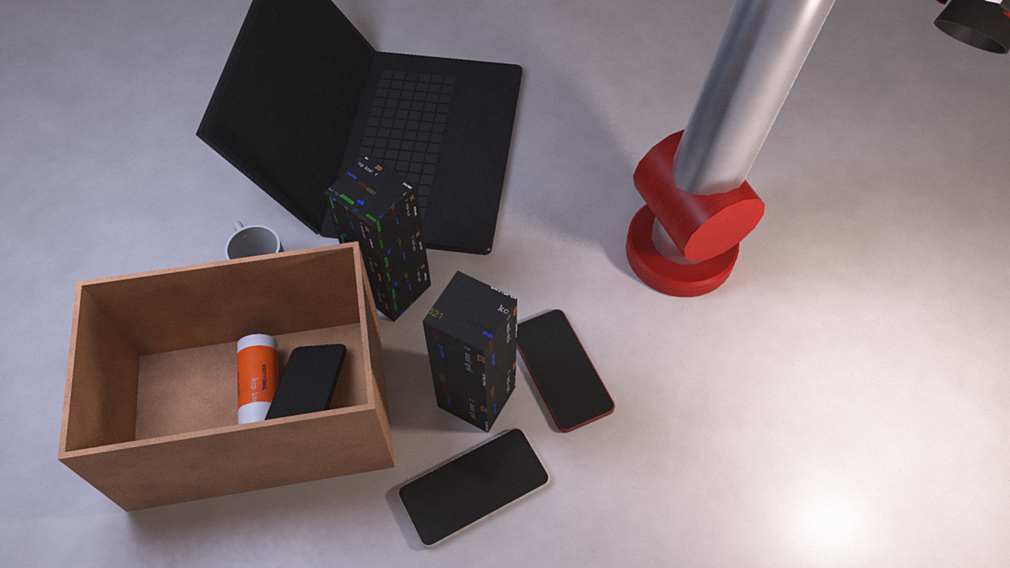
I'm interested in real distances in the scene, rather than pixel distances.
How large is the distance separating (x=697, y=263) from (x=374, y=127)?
1.634 feet

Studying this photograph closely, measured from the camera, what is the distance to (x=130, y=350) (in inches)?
40.03

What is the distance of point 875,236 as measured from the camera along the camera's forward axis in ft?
3.737

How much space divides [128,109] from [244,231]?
0.378 metres

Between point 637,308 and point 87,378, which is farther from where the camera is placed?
point 637,308

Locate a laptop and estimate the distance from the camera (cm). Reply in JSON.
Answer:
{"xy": [356, 105], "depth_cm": 124.3}

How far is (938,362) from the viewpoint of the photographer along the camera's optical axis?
1.042 metres

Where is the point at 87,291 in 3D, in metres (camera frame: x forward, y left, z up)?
(0.915, 0.448, -0.008)

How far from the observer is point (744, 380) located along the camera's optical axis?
1.030 metres

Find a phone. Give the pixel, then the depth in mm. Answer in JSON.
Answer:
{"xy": [563, 371], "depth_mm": 1028}

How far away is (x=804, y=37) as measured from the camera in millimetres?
779

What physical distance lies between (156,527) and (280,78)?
1.881 ft

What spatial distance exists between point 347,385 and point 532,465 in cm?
24.3

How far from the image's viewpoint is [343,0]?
138.5 centimetres

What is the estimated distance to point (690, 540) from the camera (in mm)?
931

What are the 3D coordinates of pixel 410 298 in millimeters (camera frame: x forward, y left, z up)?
(1072, 119, -19)

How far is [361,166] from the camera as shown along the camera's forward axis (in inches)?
36.79

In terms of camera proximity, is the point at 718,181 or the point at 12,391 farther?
the point at 12,391

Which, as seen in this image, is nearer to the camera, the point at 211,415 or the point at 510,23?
the point at 211,415
